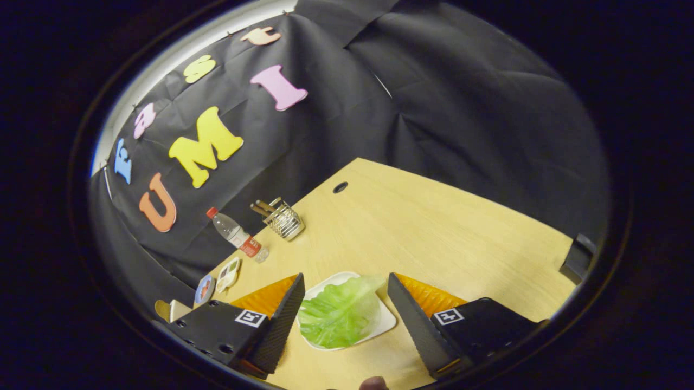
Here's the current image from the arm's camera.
Where along the depth axis is the light wooden desk at (434,227), counting from the camera, in cm? A rough figure will do.
26cm.
What distance separates point (271,162) from the camera, in cm? A rough figure will do.
73cm.
For this image, determine the depth of the white tray at (387,320). Use cm. A rough figure will do.
15cm.
Find the distance between point (327,244) and the camera. Use cm. A rough figure will do.
37cm.
Camera distance of point (462,281), in cm? A rough figure will do.
16cm.
Does point (241,275) or point (256,179) sit farther from the camera?
Point (256,179).
Work out how far point (460,142) is from the camera's viewpoint. Use cm. A rough figure will do.
61cm.
